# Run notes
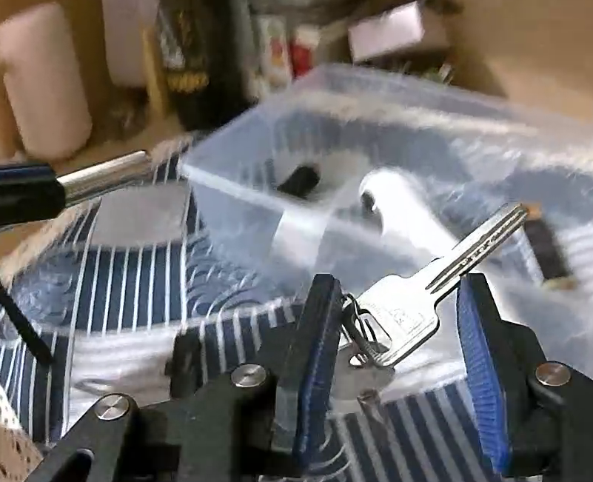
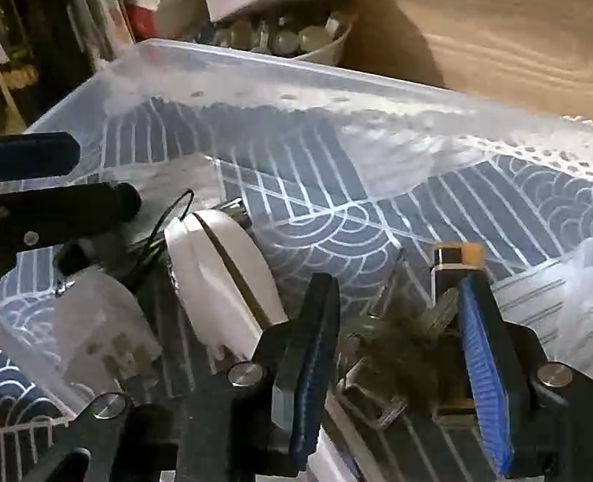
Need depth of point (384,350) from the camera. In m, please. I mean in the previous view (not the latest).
approximately 0.117 m
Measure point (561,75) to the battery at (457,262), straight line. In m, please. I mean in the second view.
approximately 0.164 m
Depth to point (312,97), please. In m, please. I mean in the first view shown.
approximately 0.337 m
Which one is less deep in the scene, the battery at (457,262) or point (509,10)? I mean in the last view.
the battery at (457,262)
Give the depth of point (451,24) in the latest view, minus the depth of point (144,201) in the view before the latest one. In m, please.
-0.084 m
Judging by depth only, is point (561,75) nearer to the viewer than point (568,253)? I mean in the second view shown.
no
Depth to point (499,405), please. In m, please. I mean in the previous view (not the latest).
approximately 0.069 m
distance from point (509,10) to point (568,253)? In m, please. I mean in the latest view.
approximately 0.159 m
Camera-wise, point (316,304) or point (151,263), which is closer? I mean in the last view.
point (316,304)
